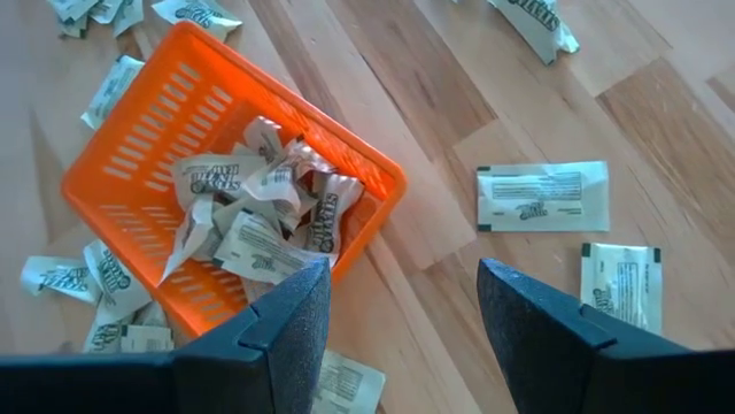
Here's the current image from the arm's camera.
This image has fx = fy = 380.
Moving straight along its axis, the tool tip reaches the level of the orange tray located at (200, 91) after 13.4 centimeters.
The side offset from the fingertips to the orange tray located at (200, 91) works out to 11.3 centimeters left.
